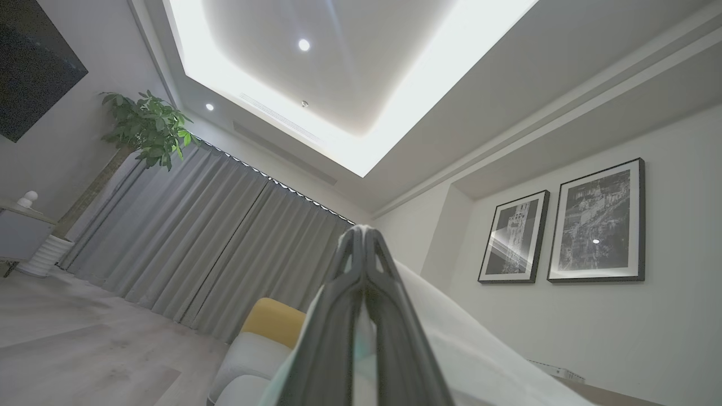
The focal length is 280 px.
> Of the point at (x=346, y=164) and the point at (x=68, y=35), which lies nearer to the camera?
point at (x=68, y=35)
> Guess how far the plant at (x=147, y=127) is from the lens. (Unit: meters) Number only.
2.57
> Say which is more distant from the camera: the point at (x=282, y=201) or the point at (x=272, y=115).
point at (x=282, y=201)
